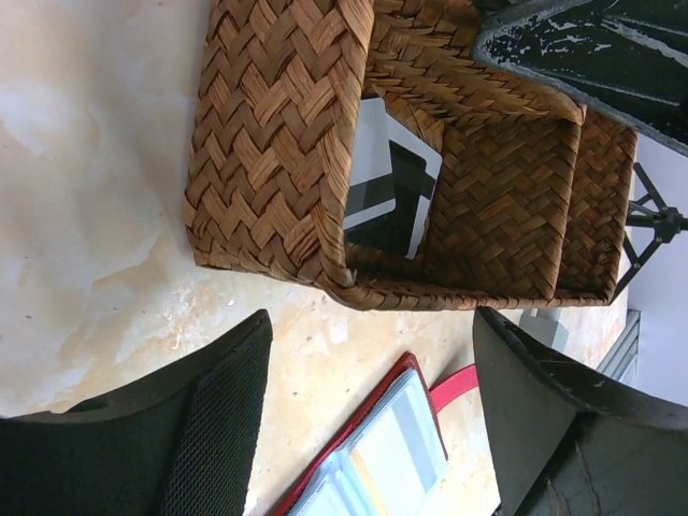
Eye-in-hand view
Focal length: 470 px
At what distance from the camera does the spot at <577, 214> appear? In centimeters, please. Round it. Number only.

31

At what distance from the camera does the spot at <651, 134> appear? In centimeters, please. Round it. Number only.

14

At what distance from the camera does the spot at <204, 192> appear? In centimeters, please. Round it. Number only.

16

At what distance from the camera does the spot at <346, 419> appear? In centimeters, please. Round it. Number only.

24

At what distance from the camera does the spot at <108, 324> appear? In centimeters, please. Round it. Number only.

16

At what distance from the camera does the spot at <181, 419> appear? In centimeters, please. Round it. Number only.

8

